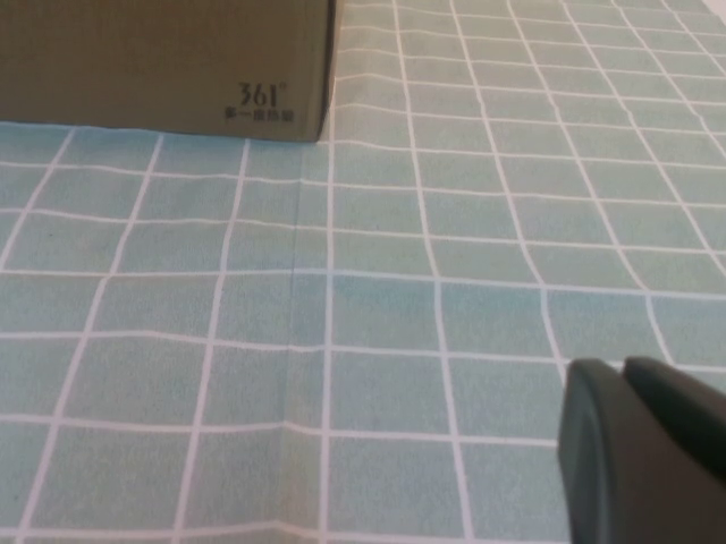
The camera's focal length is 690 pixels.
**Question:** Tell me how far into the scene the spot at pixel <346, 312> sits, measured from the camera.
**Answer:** Its depth is about 30.9 centimetres.

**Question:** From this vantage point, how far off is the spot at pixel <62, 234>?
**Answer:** 33.2 centimetres from the camera.

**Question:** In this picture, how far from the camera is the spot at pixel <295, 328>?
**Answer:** Depth: 30.0 centimetres.

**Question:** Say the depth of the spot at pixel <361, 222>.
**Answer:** Close to 35.8 centimetres.

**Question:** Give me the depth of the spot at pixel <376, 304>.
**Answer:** It's 31.4 centimetres away.

